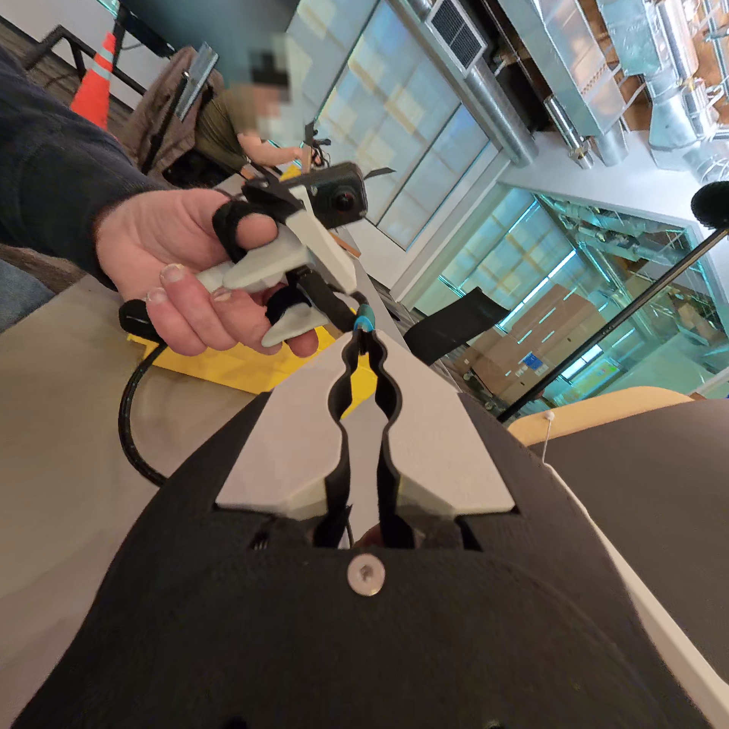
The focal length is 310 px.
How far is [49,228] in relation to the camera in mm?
226

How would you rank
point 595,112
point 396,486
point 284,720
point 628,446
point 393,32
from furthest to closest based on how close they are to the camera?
point 393,32
point 595,112
point 628,446
point 396,486
point 284,720

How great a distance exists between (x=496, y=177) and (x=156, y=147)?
4.812 m

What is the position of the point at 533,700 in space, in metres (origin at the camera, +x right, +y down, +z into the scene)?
(0.021, 0.042, 0.038)

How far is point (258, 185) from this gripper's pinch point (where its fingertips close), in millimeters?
113

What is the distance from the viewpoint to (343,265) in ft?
0.475

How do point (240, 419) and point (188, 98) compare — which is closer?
point (240, 419)

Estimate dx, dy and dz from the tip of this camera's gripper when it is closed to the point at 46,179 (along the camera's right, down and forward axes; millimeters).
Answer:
(-226, -116, 64)

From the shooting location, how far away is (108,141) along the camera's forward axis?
0.822ft

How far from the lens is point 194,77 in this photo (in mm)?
1333

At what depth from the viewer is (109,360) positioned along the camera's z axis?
29.8 centimetres

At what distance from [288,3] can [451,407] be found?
392.3 centimetres

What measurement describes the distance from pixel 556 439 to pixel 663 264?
188.80 inches

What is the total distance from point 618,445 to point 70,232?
20.47 inches

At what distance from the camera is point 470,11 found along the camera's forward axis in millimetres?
3549

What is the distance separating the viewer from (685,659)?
18.6 centimetres

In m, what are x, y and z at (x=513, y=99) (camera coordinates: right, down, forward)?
(2.051, -3.636, 4.200)

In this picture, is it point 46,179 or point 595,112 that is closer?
point 46,179

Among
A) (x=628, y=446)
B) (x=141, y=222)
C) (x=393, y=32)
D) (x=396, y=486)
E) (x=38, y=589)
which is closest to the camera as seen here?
(x=396, y=486)

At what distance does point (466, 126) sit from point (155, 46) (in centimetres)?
398.4

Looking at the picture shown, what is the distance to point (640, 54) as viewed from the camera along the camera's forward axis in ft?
7.029

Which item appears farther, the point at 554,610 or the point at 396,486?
the point at 396,486

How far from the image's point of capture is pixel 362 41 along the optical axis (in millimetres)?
3843

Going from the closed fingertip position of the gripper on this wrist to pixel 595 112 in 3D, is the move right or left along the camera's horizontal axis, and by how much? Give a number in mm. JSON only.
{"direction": "right", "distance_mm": 2128}

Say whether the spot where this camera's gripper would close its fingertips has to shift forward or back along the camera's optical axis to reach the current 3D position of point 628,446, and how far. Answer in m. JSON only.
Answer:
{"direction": "forward", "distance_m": 0.161}

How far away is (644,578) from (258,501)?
312 mm

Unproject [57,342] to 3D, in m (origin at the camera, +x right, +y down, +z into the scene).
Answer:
(-0.278, -0.020, 0.277)
